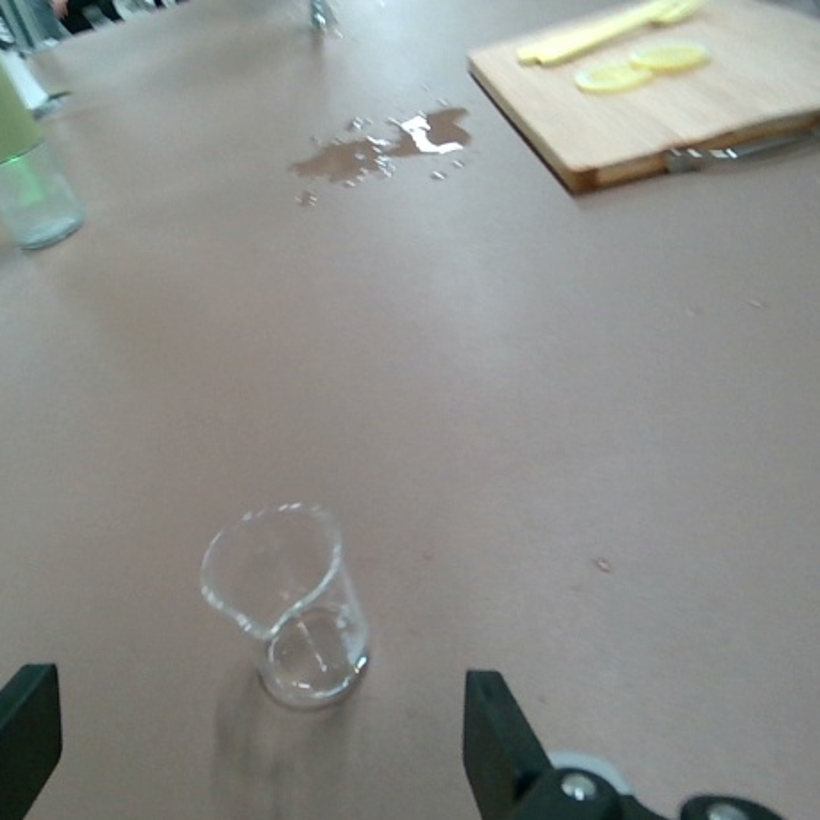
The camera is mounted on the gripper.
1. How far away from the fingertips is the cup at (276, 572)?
132 mm
